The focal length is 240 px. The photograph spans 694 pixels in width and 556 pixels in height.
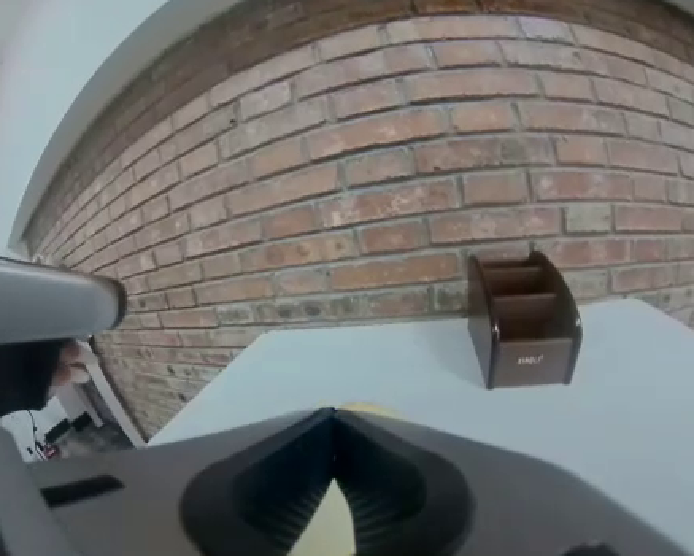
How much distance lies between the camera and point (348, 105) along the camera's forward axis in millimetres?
354

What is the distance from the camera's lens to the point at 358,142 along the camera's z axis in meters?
0.368

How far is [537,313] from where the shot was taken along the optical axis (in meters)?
0.226

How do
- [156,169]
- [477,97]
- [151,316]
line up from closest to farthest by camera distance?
1. [477,97]
2. [156,169]
3. [151,316]

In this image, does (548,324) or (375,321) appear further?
(375,321)

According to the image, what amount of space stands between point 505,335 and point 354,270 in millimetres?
262

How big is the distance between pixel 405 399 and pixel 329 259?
26.7 cm

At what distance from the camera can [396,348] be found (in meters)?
0.357

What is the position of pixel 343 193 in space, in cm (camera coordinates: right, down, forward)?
(-0.5, -14.4, 39.6)

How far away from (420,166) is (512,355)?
0.987 feet

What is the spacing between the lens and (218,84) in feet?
1.250

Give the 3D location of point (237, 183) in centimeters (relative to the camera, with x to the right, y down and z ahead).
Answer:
(-21.1, -18.5, 43.0)

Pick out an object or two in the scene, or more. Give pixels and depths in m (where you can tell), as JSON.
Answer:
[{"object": "brick wall", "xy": [478, 159], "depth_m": 0.335}, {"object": "bread", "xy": [324, 536]}]

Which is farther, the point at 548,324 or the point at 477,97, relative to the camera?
the point at 477,97

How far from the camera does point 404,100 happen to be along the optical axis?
0.335 metres

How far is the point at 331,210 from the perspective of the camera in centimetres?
40.7

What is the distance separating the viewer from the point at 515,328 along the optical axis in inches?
9.30

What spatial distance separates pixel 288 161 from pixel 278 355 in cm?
34.1
